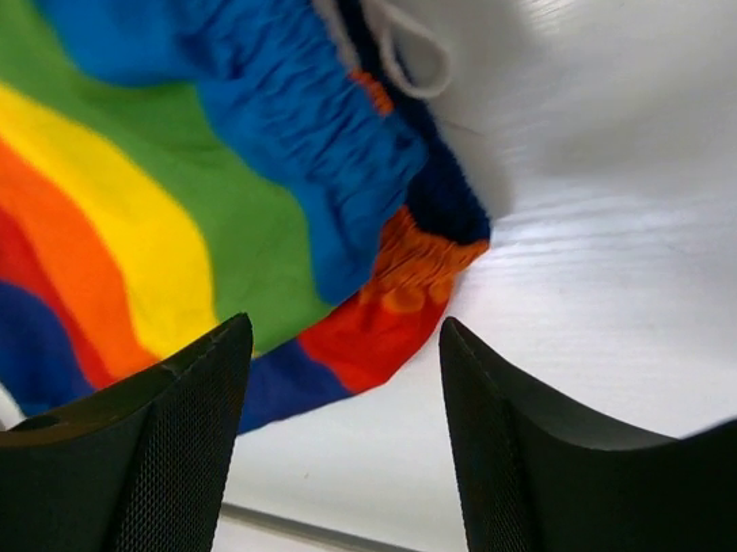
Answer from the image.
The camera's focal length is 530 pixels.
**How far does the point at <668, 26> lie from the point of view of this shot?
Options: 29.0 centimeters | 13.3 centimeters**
13.3 centimeters

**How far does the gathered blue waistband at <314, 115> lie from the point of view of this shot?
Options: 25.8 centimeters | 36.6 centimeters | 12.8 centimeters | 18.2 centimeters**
12.8 centimeters

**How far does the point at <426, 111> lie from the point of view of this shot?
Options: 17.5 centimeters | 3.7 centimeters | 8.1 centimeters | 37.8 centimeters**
17.5 centimeters

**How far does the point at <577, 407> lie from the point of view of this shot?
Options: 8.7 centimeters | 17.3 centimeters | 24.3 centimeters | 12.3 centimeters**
8.7 centimeters

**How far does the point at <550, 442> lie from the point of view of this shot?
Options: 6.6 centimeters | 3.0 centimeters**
6.6 centimeters

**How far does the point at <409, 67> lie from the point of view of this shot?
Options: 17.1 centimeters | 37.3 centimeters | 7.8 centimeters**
17.1 centimeters

